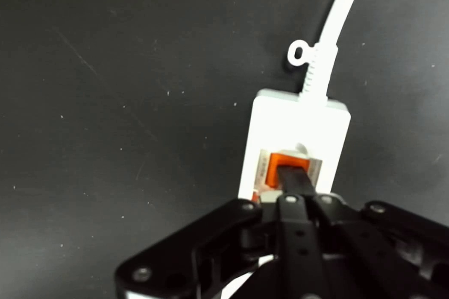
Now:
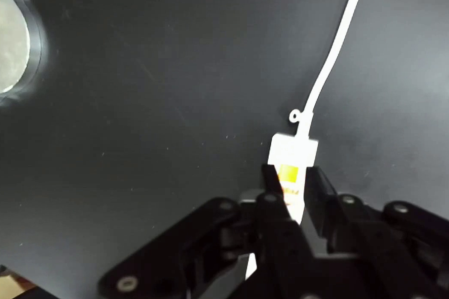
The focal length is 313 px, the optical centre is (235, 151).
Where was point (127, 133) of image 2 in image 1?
out of view
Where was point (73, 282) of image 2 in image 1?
out of view
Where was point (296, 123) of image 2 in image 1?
[303, 66]
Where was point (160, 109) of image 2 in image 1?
[35, 42]
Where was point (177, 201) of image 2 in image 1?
[93, 208]
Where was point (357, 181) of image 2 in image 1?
[413, 174]
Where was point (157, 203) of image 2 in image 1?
[59, 212]
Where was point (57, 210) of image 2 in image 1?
out of view
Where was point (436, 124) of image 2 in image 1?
out of view
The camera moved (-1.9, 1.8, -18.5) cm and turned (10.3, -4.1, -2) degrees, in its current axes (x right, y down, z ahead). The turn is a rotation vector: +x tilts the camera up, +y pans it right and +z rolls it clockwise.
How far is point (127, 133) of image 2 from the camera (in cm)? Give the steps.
Same point in image 1: out of view, so can't triangulate
Estimated depth ~ 43.8 cm
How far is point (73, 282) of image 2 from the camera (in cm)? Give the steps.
Same point in image 1: out of view, so can't triangulate
Estimated depth ~ 50.2 cm
